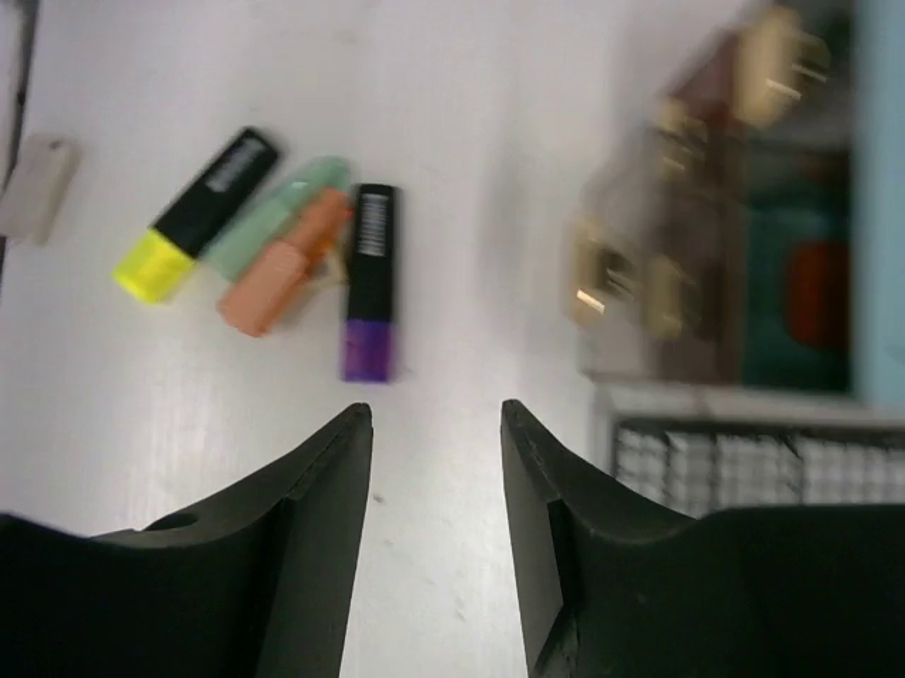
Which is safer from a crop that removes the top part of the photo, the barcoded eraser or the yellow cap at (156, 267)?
the yellow cap
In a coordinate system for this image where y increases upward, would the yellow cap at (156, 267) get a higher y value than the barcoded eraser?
no
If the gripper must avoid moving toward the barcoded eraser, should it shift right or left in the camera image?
right
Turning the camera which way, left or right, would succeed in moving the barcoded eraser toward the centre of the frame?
left
